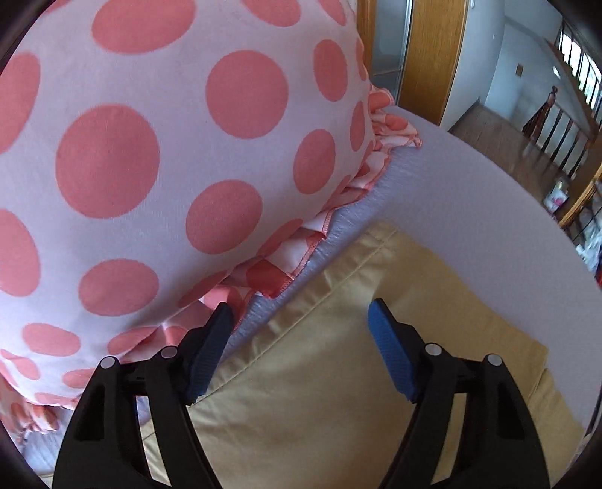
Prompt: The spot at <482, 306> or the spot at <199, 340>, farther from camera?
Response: The spot at <482, 306>

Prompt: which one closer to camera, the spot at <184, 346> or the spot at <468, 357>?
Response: The spot at <184, 346>

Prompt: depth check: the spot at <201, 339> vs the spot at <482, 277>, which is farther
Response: The spot at <482, 277>

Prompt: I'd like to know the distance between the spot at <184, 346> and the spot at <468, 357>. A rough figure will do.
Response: 6in

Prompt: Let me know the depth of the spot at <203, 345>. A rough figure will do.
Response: 3in

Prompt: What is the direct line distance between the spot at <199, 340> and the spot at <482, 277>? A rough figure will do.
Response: 7in

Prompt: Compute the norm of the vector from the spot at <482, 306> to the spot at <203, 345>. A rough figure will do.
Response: 6in

